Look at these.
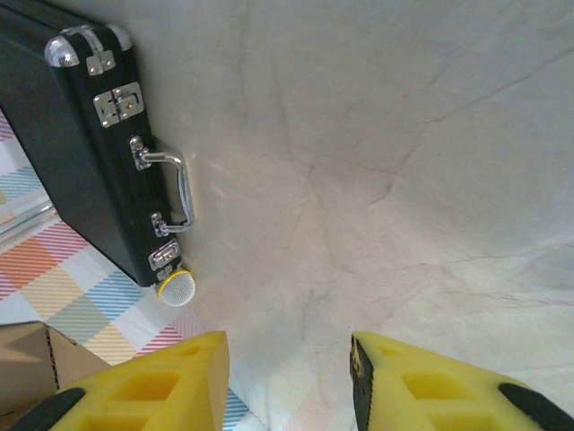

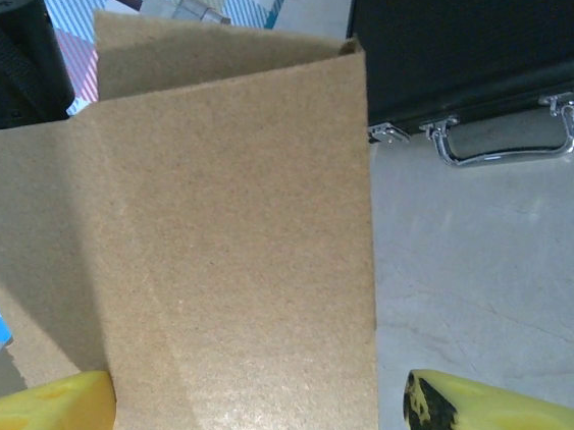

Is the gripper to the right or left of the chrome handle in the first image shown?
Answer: Right.
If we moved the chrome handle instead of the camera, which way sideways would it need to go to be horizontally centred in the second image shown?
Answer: Left.
